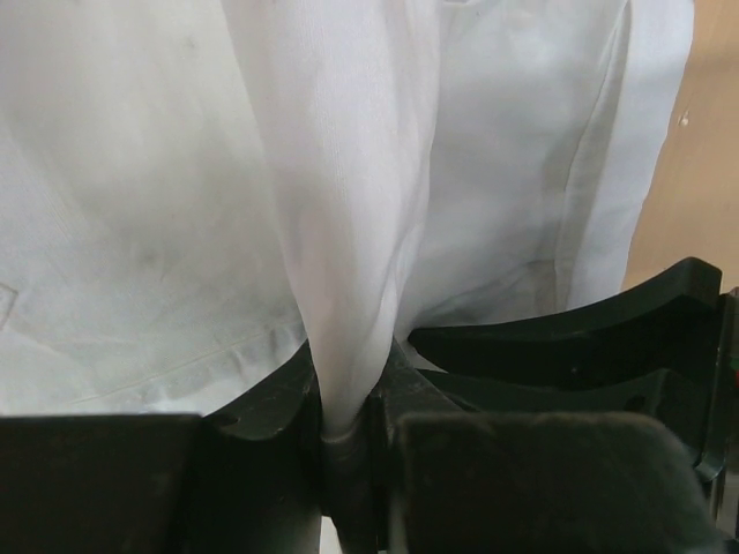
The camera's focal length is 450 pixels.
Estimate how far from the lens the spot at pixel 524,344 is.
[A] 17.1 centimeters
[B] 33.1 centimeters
A
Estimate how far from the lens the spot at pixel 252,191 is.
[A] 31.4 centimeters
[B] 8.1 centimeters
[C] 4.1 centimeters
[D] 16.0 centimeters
D
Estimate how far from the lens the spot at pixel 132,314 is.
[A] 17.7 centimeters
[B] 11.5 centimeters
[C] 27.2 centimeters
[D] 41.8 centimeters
A
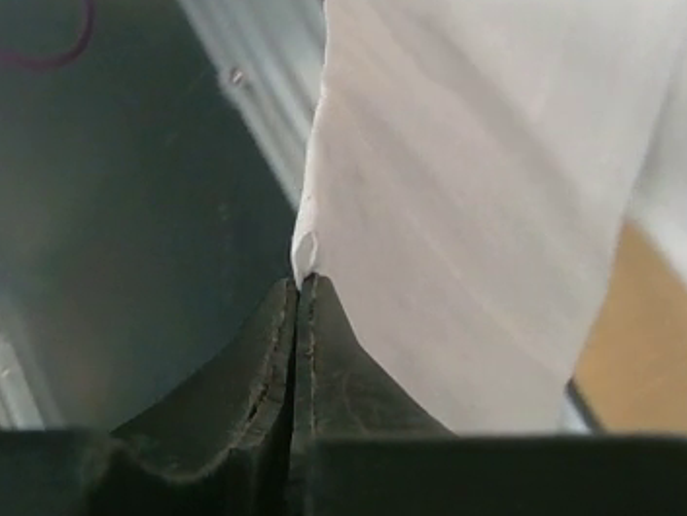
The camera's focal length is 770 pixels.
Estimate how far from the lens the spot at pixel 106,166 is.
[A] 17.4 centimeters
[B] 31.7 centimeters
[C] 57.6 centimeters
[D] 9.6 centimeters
C
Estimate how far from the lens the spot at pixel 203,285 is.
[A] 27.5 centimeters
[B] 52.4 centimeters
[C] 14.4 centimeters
B
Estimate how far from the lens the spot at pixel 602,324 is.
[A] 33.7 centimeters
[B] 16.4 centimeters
A
